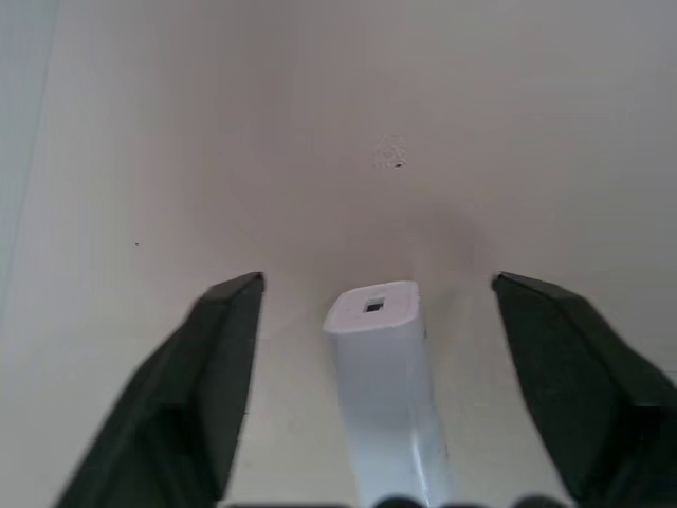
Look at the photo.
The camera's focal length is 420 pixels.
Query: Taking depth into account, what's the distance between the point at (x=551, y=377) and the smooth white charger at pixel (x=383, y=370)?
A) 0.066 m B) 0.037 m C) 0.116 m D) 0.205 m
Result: B) 0.037 m
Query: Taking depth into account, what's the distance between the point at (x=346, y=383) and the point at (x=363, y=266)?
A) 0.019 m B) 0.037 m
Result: B) 0.037 m
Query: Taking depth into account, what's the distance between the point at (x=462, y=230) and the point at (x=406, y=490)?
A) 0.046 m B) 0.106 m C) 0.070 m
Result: C) 0.070 m
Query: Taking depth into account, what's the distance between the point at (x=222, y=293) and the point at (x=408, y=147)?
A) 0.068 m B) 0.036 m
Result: A) 0.068 m
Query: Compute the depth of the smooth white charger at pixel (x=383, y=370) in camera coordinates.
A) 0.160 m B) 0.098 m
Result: B) 0.098 m
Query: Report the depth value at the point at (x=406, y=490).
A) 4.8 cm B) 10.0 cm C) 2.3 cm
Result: B) 10.0 cm
